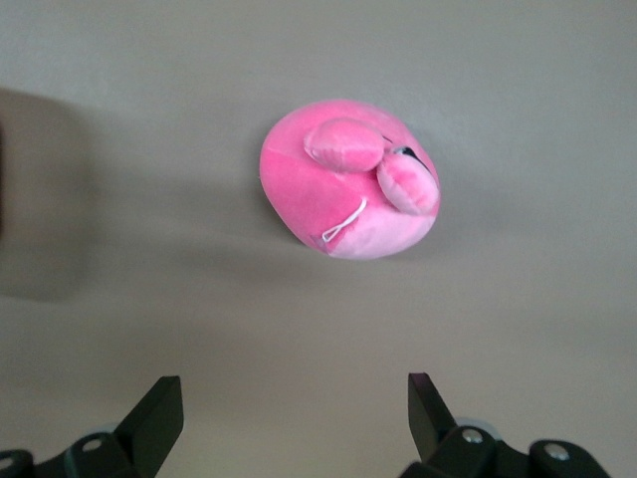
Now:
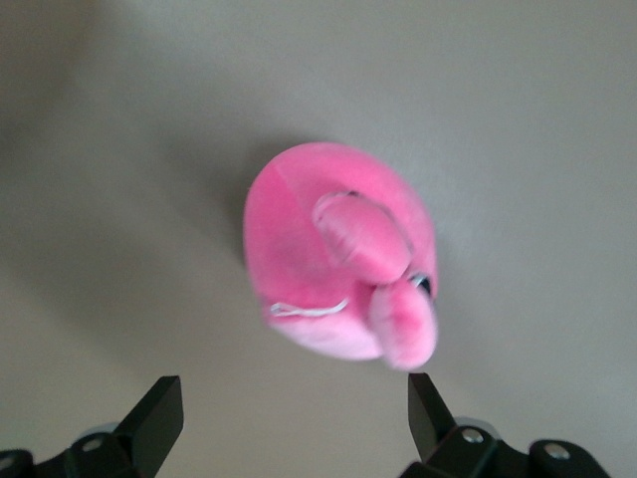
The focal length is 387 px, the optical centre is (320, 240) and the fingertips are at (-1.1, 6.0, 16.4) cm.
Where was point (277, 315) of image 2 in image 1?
[328, 241]
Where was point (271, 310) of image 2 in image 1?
[323, 241]
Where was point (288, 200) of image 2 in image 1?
[288, 162]
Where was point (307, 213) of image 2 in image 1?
[304, 159]
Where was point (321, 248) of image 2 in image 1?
[328, 174]
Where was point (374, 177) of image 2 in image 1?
[335, 110]
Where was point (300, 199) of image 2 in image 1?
[295, 155]
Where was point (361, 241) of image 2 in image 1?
[342, 143]
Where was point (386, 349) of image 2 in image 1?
[408, 208]
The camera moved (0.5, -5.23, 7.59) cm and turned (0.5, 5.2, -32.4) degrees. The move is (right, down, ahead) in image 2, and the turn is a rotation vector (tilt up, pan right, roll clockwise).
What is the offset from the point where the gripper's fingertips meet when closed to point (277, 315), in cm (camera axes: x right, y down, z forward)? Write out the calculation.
In image 1: (328, 241)
Lens distortion: small
With the camera's turn undone = (328, 241) rotated by (-0.5, -5.2, 32.4) degrees = (292, 239)
Parallax in y = 239 − 315 = -76 px
Pixels from centre = 239 − 240 = -1 px
Depth = (focal length × move down − pixels from centre × move ahead) / parallax = (387 × (-5.23) − (-1) × 7.59) / (-76) = (-2024.01 − (-7.59)) / (-76) = -2016.42 / (-76) = 26.5 cm
Right of the camera = (x − centre x) × depth / focal length = (277 − 320) × 26.5 / 387 = -2.9 cm
Down from the camera = (y − centre y) × depth / focal length = (315 − 240) × 26.5 / 387 = 5.1 cm
Offset = (right, down, depth) − fingertips = (-2.9, 5.1, 26.5) − (-1.1, 6.0, 16.4) = (-1.8, -0.9, 10.1) cm
If I closed now, would that point be between the fingertips? no
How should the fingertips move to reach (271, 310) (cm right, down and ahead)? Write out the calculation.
In image 1: (323, 241)
Lens distortion: small
With the camera's turn undone = (323, 241) rotated by (-0.5, -5.2, 32.4) degrees = (288, 236)
Parallax in y = 236 − 310 = -74 px
Pixels from centre = 236 − 240 = -4 px
Depth = (focal length × move down − pixels from centre × move ahead) / parallax = (387 × (-5.23) − (-4) × 7.59) / (-74) = (-2024.01 − (-30.36)) / (-74) = -1993.65 / (-74) = 26.9 cm
Right of the camera = (x − centre x) × depth / focal length = (271 − 320) × 26.9 / 387 = -3.4 cm
Down from the camera = (y − centre y) × depth / focal length = (310 − 240) × 26.9 / 387 = 4.9 cm
Offset = (right, down, depth) − fingertips = (-3.4, 4.9, 26.9) − (-1.1, 6.0, 16.4) = (-2.3, -1.1, 10.5) cm
If I closed now, would that point be between the fingertips? no
